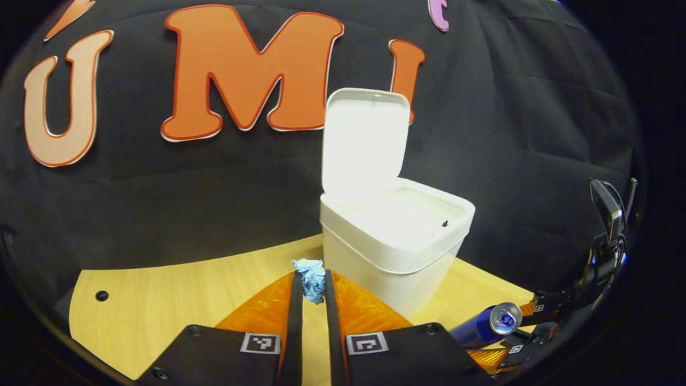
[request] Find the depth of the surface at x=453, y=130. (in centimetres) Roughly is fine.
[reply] 79 centimetres.
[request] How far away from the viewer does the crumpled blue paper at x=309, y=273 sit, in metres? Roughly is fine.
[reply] 0.14 metres.
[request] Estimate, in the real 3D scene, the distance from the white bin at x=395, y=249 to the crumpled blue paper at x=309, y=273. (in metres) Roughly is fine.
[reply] 0.13 metres.
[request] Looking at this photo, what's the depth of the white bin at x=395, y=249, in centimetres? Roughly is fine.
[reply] 24 centimetres.
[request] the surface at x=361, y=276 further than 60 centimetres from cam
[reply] No.
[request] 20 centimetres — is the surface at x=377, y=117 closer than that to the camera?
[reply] No.
